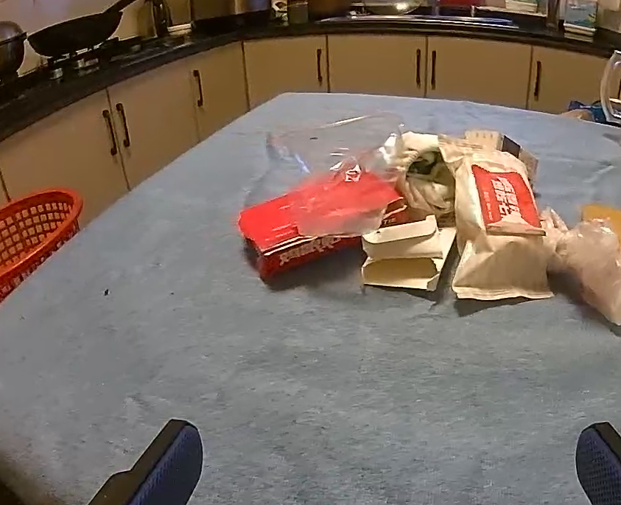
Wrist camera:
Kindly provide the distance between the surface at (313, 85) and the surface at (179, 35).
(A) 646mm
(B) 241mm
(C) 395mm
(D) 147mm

A

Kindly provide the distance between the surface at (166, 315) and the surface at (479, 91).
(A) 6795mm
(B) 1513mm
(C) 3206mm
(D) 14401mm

B

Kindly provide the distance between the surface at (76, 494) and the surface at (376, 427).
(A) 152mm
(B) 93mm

A

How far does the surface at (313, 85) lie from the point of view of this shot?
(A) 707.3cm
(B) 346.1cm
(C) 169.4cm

C

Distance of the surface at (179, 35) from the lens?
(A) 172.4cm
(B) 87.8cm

A

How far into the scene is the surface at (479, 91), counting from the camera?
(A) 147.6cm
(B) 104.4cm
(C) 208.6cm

A

